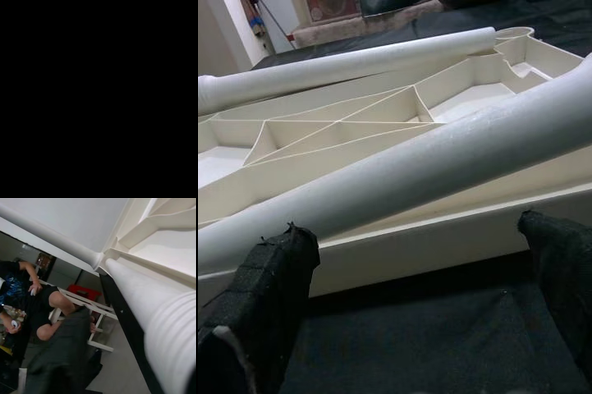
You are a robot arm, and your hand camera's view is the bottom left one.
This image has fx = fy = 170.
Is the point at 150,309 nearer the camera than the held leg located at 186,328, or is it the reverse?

the held leg located at 186,328

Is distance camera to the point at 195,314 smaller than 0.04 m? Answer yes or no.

no

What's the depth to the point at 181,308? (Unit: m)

around 0.080 m

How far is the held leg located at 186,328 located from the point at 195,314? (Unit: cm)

around 0.8 cm

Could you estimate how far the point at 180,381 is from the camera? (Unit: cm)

around 6.3 cm

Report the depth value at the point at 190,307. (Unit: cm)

around 7.7 cm

